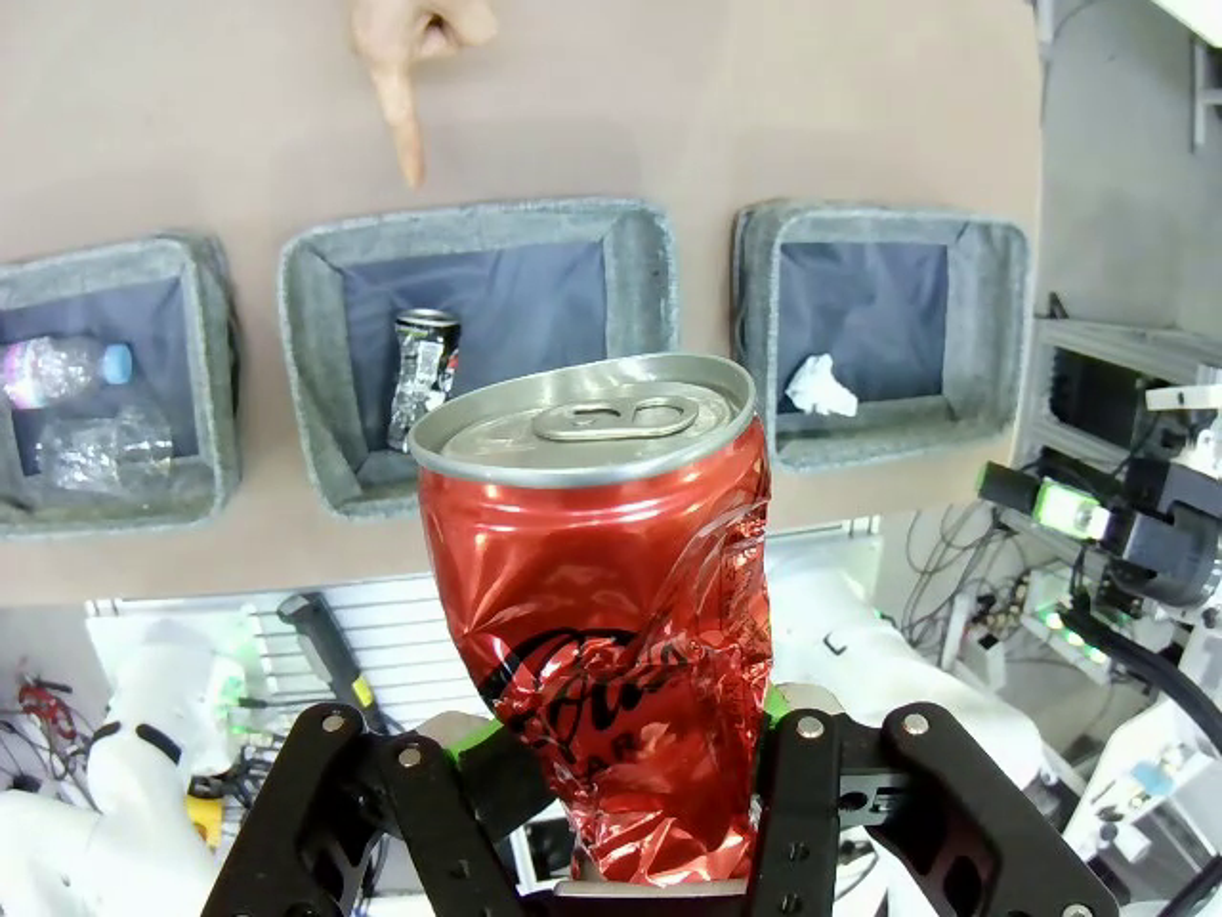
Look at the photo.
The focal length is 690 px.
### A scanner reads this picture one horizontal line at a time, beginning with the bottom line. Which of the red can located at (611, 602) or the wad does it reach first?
the red can

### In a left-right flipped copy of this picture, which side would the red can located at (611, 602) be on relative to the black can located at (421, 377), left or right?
left

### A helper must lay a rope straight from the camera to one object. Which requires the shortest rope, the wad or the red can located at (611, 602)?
the red can

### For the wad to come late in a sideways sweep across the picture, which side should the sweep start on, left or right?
left

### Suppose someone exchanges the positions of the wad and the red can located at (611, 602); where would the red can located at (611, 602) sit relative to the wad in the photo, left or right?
right

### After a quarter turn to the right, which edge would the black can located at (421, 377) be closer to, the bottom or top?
top

